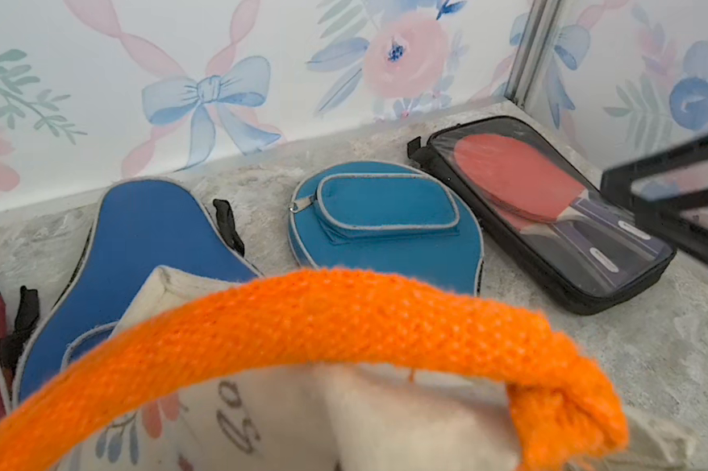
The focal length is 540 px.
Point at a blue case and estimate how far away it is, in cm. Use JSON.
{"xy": [375, 216], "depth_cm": 53.1}
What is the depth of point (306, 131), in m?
0.696
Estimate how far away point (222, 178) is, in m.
0.603
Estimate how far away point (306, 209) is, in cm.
53.6
